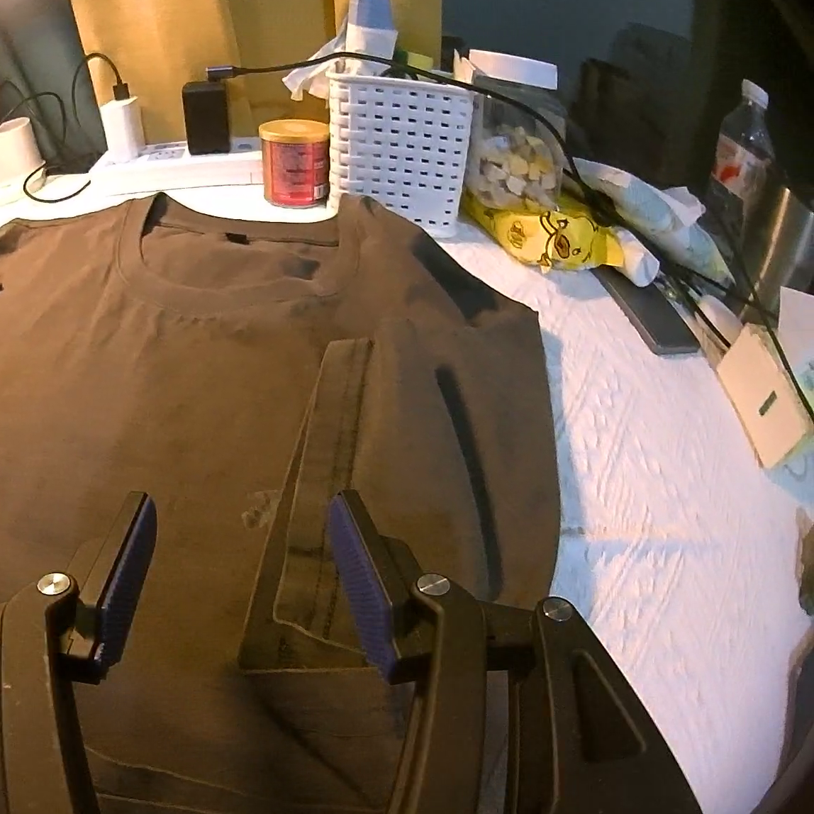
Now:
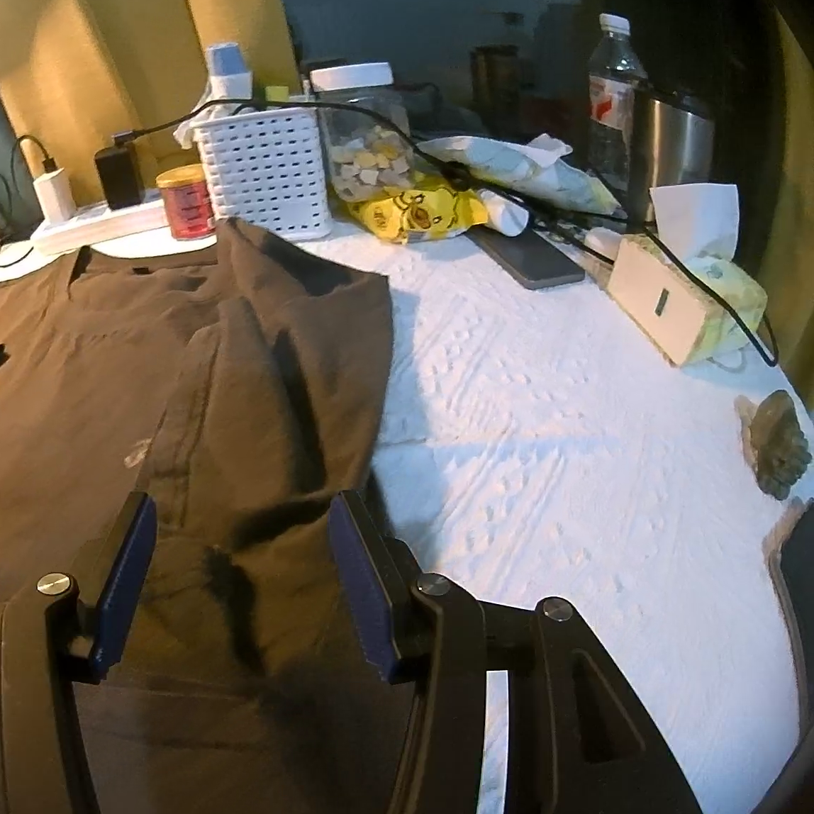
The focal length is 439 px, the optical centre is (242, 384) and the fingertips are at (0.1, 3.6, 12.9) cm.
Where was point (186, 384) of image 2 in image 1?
[328, 422]
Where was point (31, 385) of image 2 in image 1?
[98, 371]
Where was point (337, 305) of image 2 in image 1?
[499, 344]
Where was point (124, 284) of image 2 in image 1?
[218, 254]
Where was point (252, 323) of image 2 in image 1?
[416, 356]
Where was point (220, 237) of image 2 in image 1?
[346, 217]
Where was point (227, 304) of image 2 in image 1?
[389, 325]
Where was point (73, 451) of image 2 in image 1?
[157, 467]
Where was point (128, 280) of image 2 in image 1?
[223, 249]
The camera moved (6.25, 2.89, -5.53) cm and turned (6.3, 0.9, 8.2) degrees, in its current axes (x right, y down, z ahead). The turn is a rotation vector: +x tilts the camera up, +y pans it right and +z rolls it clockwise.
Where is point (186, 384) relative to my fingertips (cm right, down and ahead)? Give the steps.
Same point in image 1: (328, 422)
Lens distortion: small
Corrected for the turn = (328, 422) rotated by (-6.3, -0.9, -8.2) degrees = (330, 459)
Disparity in x = 330 − 186 = 144 px
Pixels from centre = 330 − 242 = 88 px
Depth = (focal length × move right − pixels from centre × move ahead) ÷ disparity = (439 × 6.25 − 88 × (-5.53)) ÷ 144 = (2743.75 − (-486.64)) ÷ 144 = 3230.39 ÷ 144 = 22.4 cm
Right of the camera = (x − centre x) × depth ÷ focal length = (186 − 242) × 22.4 ÷ 439 = -2.9 cm
Down from the camera = (y − centre y) × depth ÷ focal length = (384 − 384) × 22.4 ÷ 439 = 0.0 cm
Offset = (right, down, depth) − fingertips = (-2.9, 0.0, 22.4) − (0.1, 3.6, 12.9) = (-3.0, -3.6, 9.5) cm
Would closing now pinch that exact spot? no
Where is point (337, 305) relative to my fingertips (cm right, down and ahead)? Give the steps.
Same point in image 1: (499, 344)
Lens distortion: too large to triangulate
Depth by eye ≈ 24.1 cm
Right of the camera ≈ 5.4 cm
Down from the camera ≈ -4.5 cm
Offset = (right, down, depth) − fingertips = (5.4, -4.5, 24.1) − (0.1, 3.6, 12.9) = (5.3, -8.1, 11.2) cm
Would closing now pinch that exact spot? no
